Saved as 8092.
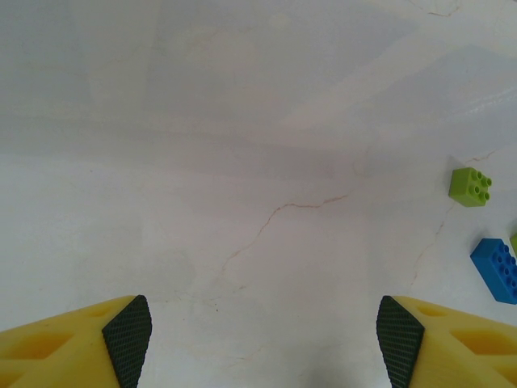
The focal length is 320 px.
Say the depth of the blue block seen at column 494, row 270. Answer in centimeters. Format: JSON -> {"result_cm": 32.2}
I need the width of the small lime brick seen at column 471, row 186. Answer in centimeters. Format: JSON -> {"result_cm": 3.7}
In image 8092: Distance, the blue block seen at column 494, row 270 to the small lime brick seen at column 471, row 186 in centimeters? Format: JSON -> {"result_cm": 9.0}
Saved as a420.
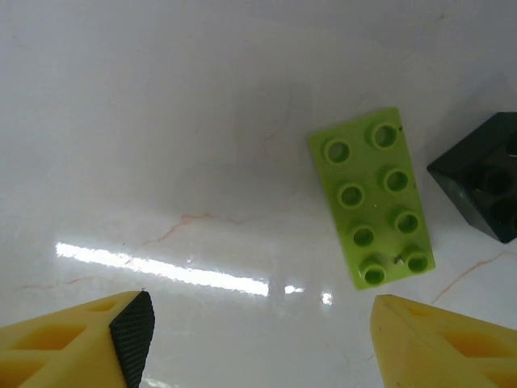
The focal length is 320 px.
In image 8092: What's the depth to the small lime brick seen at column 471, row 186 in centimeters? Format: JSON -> {"result_cm": 31.9}
